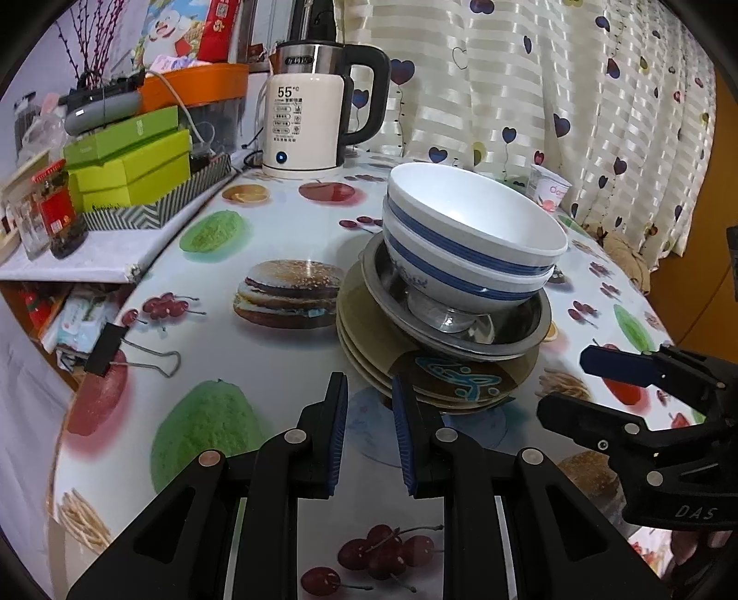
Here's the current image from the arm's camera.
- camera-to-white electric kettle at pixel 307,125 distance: 36 cm.
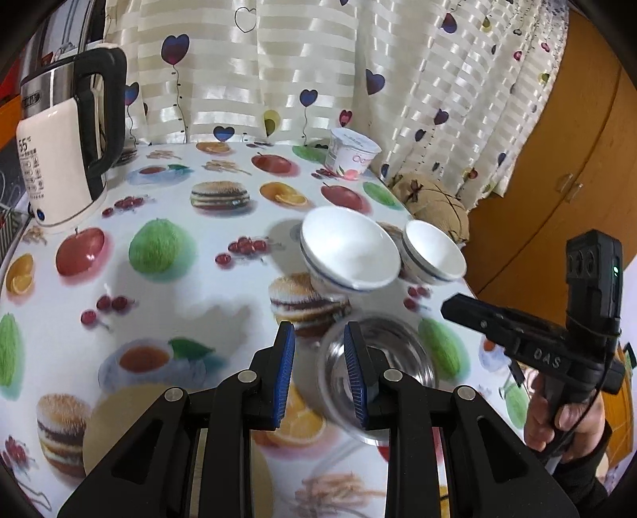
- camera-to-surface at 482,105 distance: 58 cm.
